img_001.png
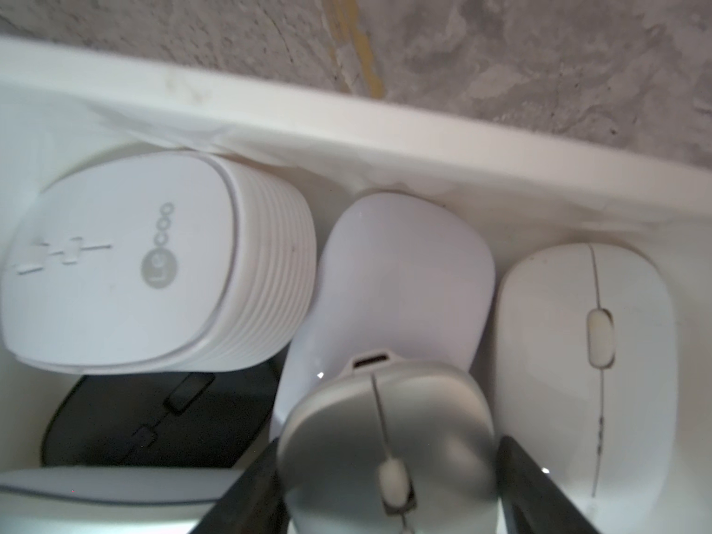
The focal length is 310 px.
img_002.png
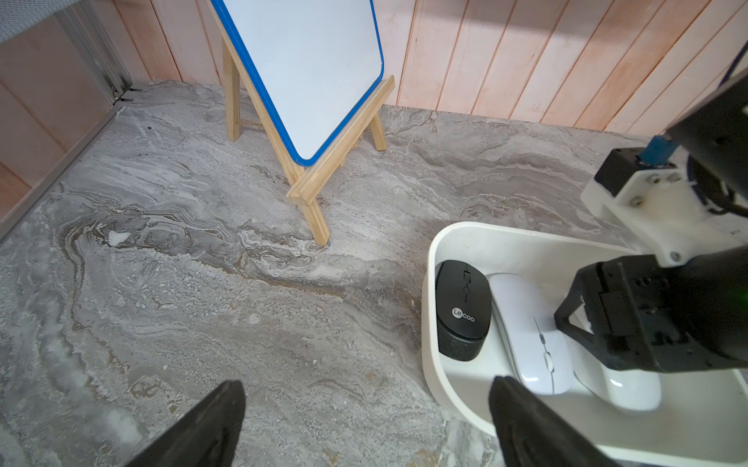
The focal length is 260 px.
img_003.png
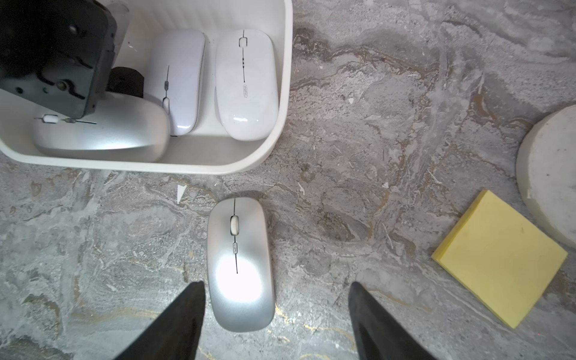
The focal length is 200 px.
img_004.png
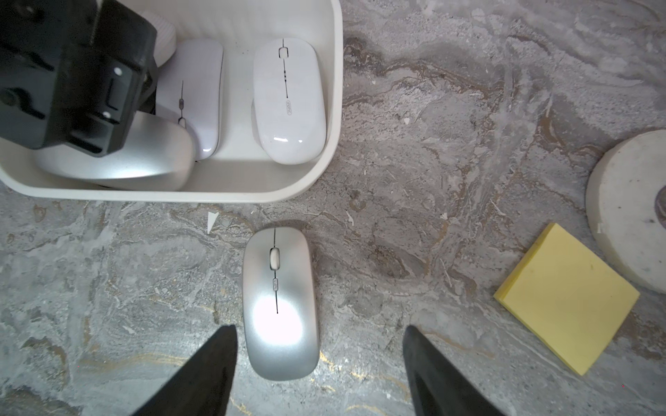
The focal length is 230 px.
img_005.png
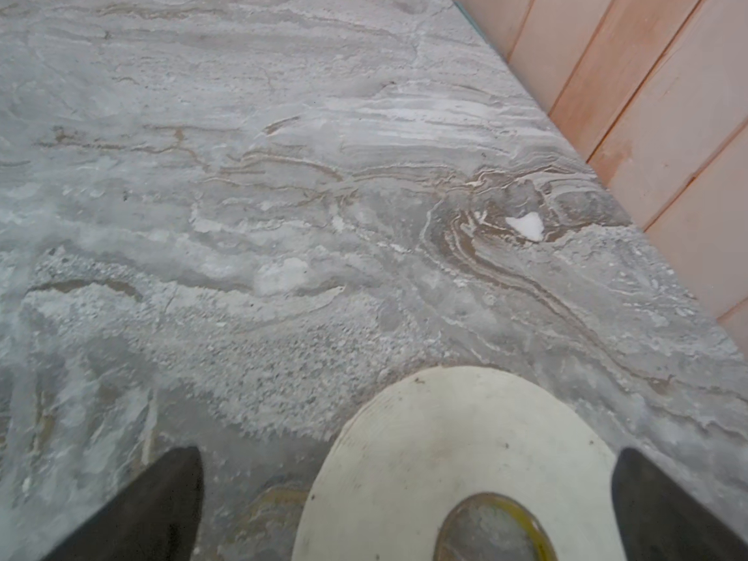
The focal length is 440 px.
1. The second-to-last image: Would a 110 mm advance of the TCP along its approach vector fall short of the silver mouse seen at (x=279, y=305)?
No.
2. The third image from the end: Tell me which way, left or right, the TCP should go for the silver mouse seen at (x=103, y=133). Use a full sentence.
With respect to the fingers, the silver mouse seen at (x=103, y=133) is located on the left.
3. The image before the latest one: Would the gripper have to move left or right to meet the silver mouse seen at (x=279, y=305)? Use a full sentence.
In the photo, the silver mouse seen at (x=279, y=305) is found to the left of the gripper.
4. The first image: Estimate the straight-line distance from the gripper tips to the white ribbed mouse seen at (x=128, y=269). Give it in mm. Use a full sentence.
The distance from the fingertips to the white ribbed mouse seen at (x=128, y=269) is 86 mm.
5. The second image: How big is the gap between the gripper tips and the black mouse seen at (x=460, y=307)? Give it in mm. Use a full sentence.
Measured from the fingertips, the black mouse seen at (x=460, y=307) is 169 mm away.
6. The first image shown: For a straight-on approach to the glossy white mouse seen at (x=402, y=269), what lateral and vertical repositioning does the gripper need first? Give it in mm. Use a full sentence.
To center the glossy white mouse seen at (x=402, y=269) on the tool axis, the gripper moves 1 mm to the right and 48 mm up.
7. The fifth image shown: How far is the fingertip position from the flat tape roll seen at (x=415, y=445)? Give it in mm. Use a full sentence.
From the end effector fingertips to the flat tape roll seen at (x=415, y=445) it is 61 mm.
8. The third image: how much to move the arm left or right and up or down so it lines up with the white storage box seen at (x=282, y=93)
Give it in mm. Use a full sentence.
Before approaching the white storage box seen at (x=282, y=93), the arm must first move 3 mm to the right and 74 mm up.
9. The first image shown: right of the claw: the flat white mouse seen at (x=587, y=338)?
Yes.
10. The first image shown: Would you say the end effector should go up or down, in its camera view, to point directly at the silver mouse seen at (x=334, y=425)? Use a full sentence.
To point straight at the silver mouse seen at (x=334, y=425), the robot's hand shifts in its camera picture up.
